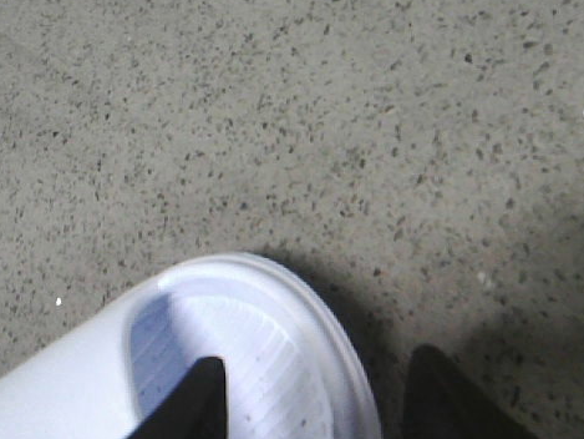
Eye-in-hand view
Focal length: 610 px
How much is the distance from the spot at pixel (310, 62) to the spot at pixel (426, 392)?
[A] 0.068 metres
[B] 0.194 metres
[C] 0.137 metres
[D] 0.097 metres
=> C
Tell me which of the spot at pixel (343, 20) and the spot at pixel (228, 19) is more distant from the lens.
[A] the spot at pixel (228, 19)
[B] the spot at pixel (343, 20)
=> A
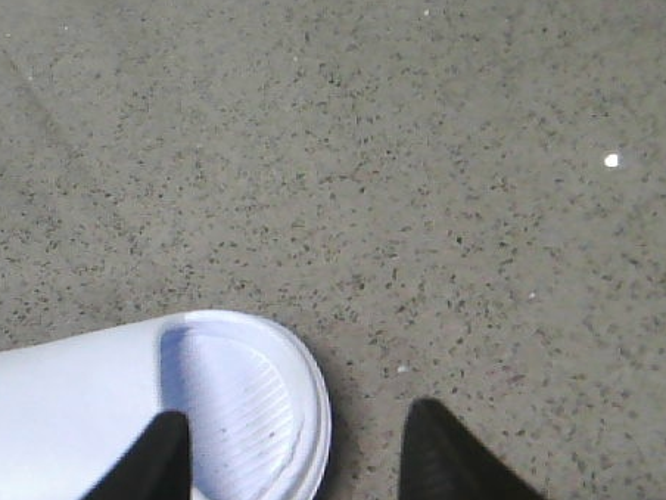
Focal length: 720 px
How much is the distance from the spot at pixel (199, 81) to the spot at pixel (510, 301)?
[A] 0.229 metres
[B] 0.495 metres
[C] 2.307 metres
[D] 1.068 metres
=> A
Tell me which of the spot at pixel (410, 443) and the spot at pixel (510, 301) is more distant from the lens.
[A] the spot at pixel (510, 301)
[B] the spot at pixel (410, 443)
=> A
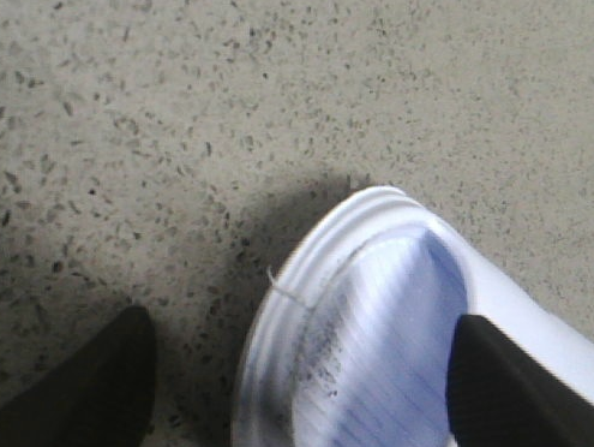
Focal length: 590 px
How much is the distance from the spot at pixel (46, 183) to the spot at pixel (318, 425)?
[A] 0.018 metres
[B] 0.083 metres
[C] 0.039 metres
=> B
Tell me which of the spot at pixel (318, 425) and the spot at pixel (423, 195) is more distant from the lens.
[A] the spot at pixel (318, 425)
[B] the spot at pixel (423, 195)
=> B
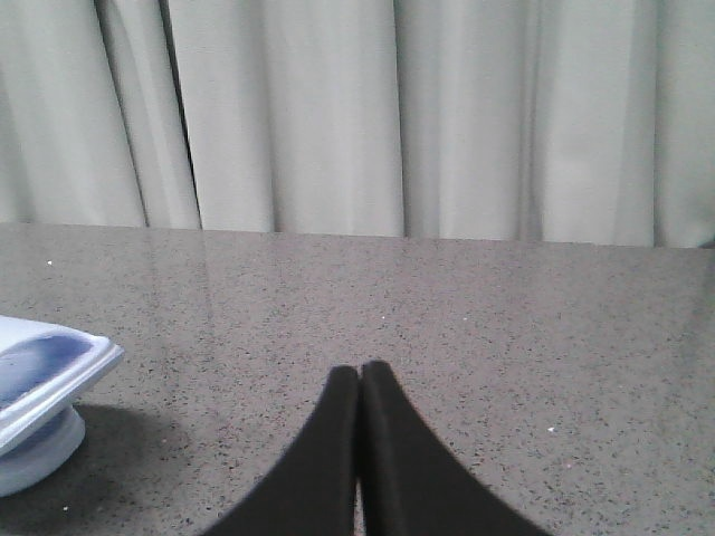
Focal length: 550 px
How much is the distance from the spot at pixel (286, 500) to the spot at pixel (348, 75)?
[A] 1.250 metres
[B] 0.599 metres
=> B
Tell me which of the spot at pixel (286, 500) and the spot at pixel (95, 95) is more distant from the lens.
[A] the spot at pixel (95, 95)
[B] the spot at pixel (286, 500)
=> A
